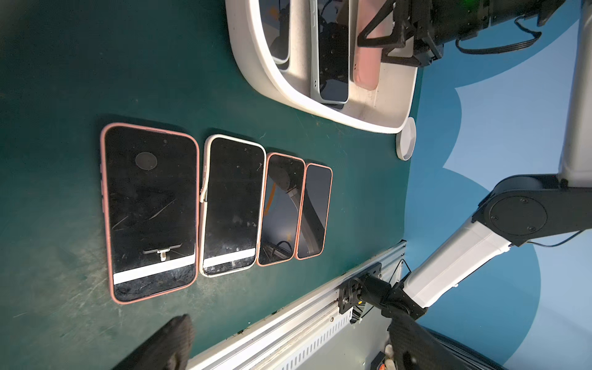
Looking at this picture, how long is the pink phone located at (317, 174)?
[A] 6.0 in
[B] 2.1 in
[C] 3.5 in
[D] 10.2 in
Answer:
A
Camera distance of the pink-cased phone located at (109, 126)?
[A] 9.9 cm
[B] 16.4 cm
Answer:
B
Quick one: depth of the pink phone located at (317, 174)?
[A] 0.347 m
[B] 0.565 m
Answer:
A
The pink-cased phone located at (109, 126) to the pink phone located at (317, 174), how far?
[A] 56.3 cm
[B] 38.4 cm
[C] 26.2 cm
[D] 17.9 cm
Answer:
C
